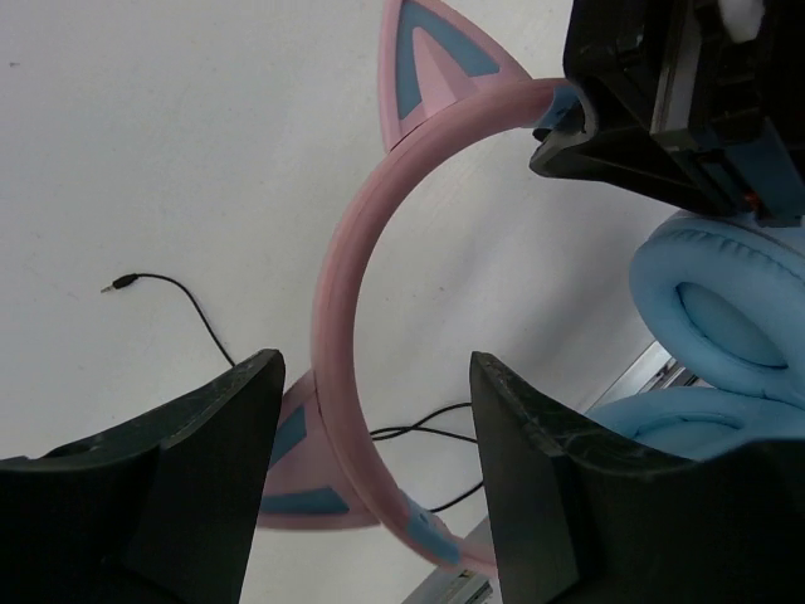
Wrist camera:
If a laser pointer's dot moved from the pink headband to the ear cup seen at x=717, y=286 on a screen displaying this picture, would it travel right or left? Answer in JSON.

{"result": "right"}

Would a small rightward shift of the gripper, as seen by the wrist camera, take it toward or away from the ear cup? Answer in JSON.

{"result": "toward"}

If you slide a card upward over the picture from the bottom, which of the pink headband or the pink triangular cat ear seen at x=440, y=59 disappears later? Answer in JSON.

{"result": "the pink triangular cat ear"}

